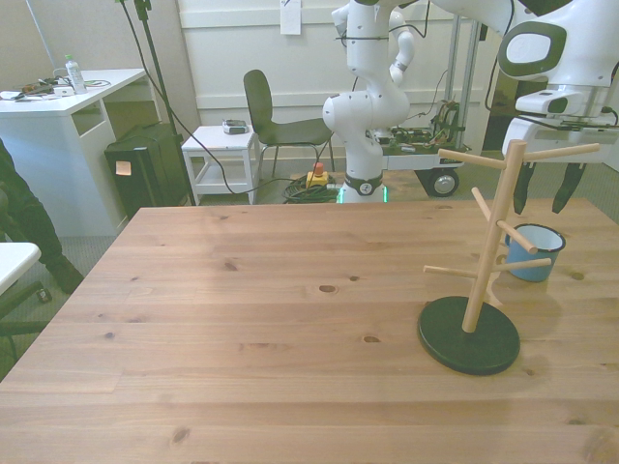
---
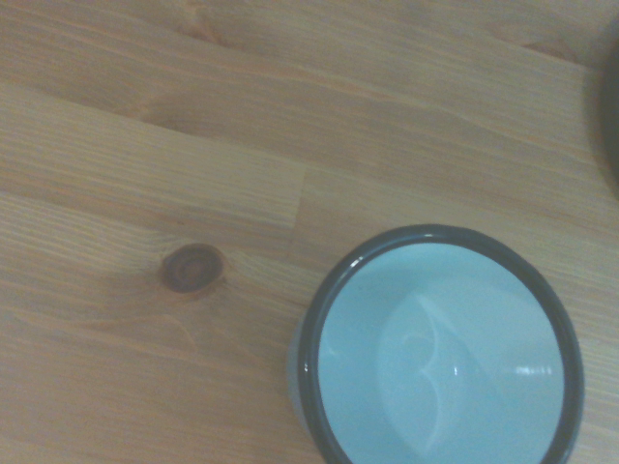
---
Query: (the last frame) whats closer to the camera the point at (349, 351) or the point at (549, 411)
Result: The nearer one is the point at (549, 411).
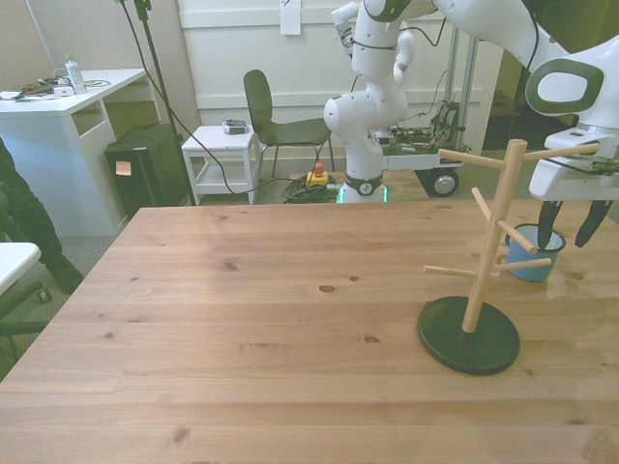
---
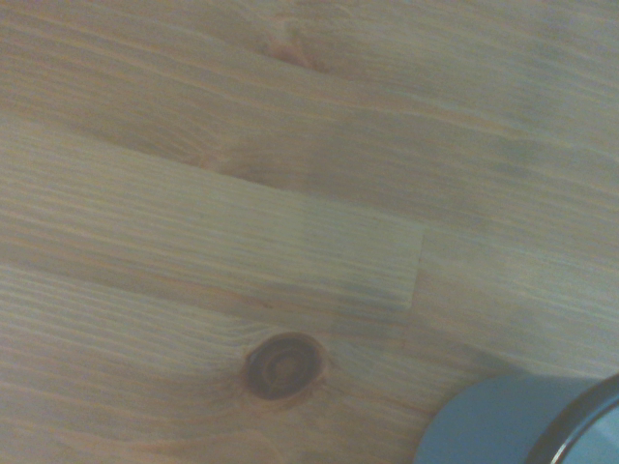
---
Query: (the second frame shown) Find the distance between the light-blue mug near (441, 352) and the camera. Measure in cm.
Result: About 25.9 cm.
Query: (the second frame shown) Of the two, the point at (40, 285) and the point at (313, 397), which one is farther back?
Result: Looks like the point at (40, 285).
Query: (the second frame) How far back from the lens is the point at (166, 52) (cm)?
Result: The camera is 27.7 cm from the point at (166, 52).
